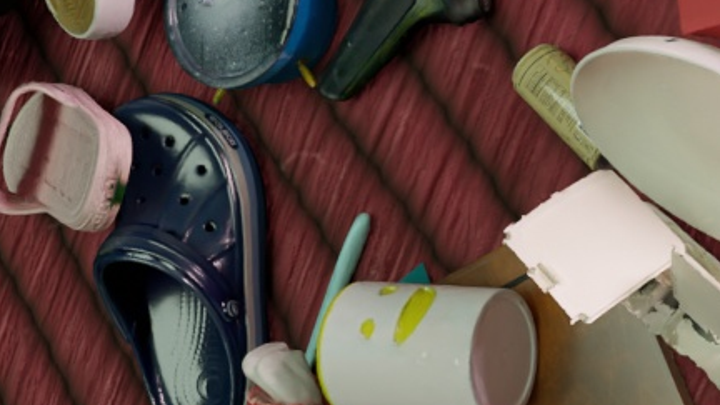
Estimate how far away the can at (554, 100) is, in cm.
91.7
